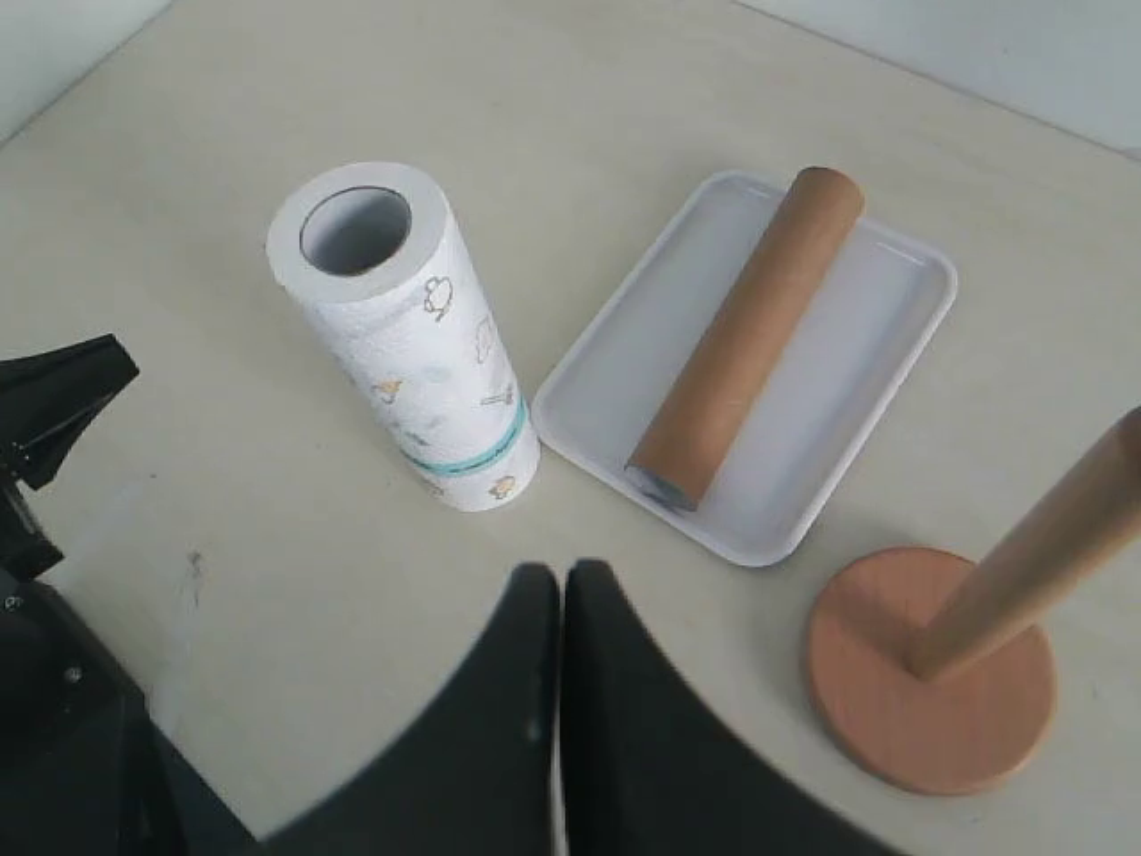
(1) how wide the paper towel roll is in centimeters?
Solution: 7.6 centimeters
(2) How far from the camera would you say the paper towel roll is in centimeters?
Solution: 42.1 centimeters
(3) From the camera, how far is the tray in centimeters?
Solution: 59.8 centimeters
